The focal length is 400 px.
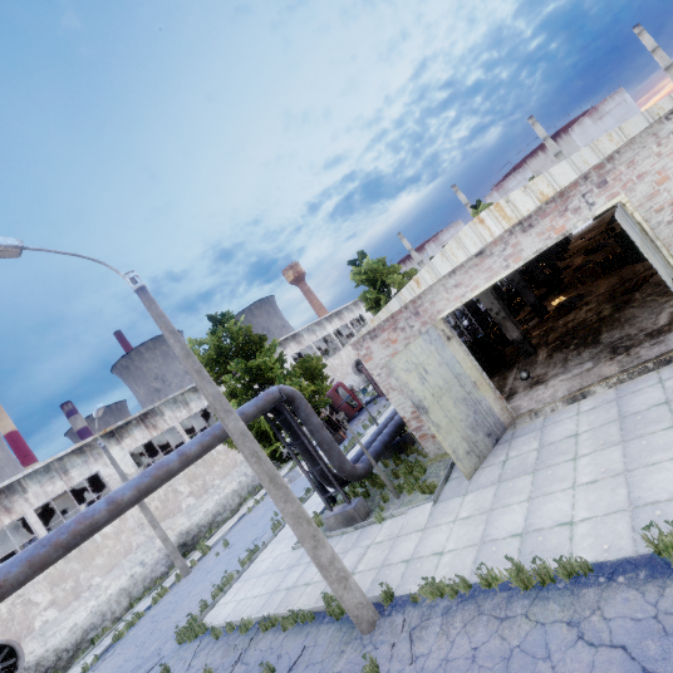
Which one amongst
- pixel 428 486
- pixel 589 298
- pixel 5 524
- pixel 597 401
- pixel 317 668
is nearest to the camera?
pixel 317 668

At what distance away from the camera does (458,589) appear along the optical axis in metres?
7.51

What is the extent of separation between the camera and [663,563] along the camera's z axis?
213 inches

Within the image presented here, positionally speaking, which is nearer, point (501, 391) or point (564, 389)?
point (564, 389)

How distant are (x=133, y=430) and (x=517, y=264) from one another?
28084mm

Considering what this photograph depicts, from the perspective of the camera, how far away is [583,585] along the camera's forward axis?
5.95 m

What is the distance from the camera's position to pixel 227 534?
1016 inches

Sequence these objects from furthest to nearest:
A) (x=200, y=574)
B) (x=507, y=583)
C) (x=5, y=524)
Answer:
(x=5, y=524)
(x=200, y=574)
(x=507, y=583)

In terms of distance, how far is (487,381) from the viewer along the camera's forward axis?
12509mm

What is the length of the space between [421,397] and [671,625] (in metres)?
6.82

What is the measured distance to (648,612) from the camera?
197 inches

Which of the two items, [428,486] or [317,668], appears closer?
[317,668]

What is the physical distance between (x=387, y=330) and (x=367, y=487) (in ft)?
22.0

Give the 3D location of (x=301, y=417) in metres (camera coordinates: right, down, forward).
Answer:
(-1.17, 2.81, 14.28)

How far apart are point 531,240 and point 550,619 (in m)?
8.36

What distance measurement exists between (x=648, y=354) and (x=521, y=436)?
3.95 m

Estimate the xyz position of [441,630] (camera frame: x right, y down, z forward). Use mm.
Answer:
(1824, 5055, 7066)

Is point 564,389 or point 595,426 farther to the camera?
point 564,389

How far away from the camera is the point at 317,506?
18.4m

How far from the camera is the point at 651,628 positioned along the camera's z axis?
4.83 metres

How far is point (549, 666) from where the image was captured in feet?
17.3

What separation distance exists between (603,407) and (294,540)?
12.3 metres

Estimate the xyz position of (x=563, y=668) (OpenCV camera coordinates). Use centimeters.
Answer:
(288, 419, 514)
